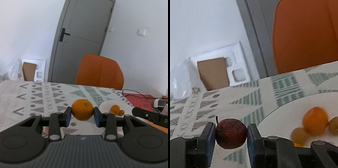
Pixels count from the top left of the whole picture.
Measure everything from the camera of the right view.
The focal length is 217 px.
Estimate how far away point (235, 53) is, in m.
1.74
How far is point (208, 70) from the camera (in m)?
1.79
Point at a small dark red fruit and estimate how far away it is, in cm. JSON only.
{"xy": [231, 133], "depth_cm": 12.4}
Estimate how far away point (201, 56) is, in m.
1.79
